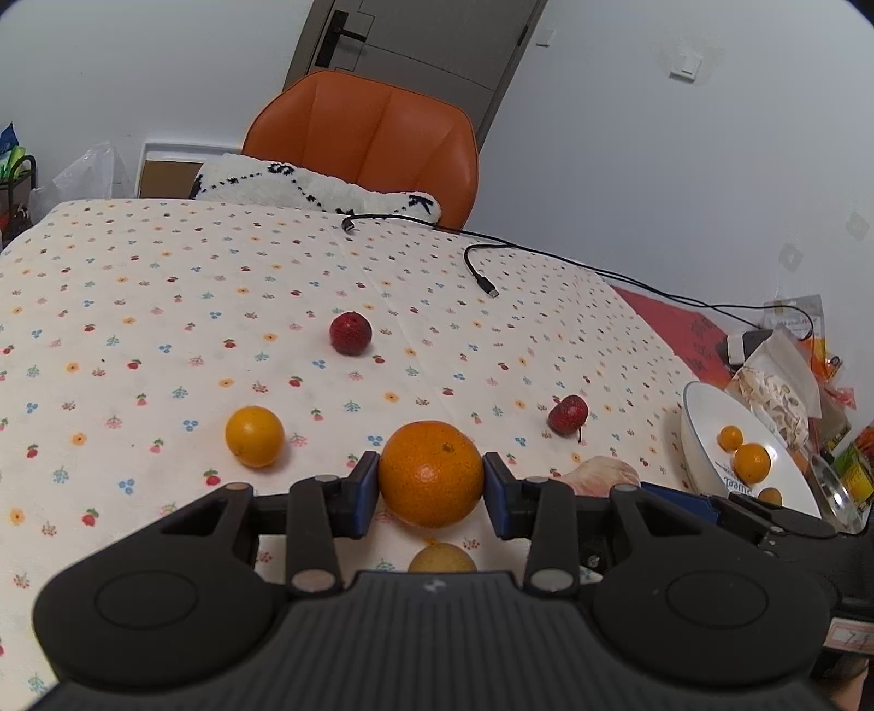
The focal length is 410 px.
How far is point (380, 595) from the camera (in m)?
0.06
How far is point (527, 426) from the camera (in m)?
0.25
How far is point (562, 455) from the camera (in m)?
0.24
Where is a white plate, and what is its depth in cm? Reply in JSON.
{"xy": [708, 408], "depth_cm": 32.3}
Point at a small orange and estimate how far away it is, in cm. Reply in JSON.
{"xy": [253, 430], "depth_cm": 14.9}
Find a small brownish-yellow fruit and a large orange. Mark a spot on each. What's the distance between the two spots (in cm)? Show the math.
Small brownish-yellow fruit: at (441, 556), depth ~ 13.1 cm
Large orange: at (429, 465), depth ~ 13.0 cm
Gap in the image plane ~ 3.4 cm
Depth gap = 13.1 - 13.0 = 0.1 cm
Total distance = sqrt(gap in the image plane**2 + depth gap**2) = sqrt(3.4**2 + 0.1**2) = 3.4 cm
